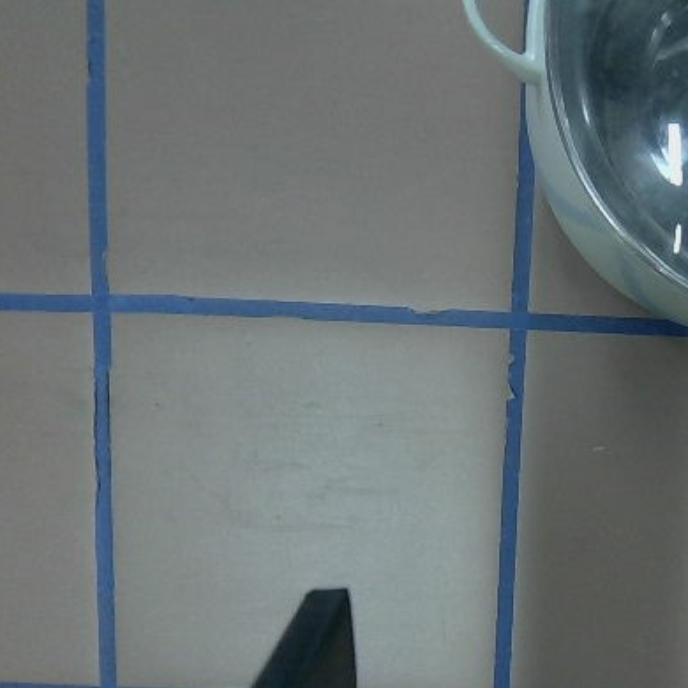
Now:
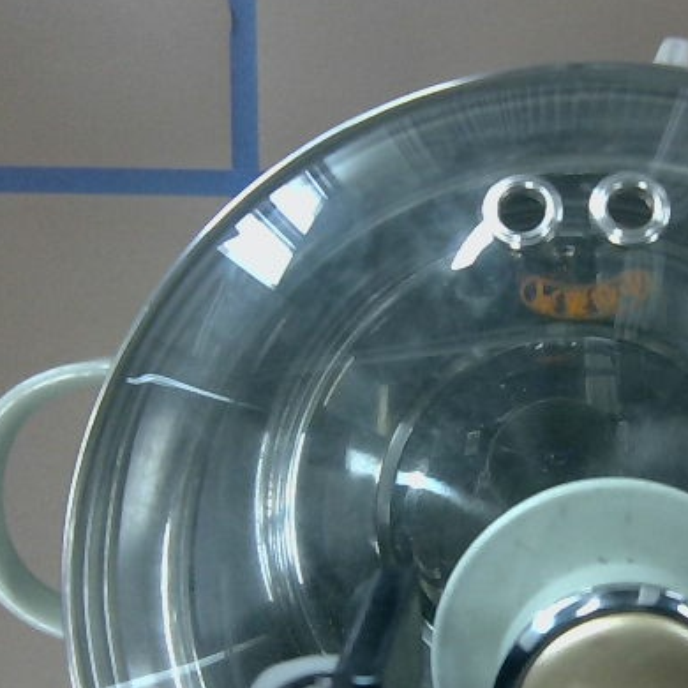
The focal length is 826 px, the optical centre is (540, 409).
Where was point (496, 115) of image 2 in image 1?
out of view
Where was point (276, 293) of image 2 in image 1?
out of view
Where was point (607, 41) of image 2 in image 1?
out of view
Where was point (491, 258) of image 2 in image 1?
out of view
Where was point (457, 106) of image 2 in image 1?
out of view
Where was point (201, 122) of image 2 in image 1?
out of view
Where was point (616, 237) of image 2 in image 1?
out of view
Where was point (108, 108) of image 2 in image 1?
out of view
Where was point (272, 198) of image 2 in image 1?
out of view
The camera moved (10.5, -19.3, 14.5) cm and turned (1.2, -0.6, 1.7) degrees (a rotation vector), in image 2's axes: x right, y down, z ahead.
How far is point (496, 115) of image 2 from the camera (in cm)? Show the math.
In image 1: out of view, so can't triangulate
Estimated depth ~ 18.4 cm
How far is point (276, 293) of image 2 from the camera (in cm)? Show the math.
In image 1: out of view, so can't triangulate
Estimated depth ~ 19.0 cm
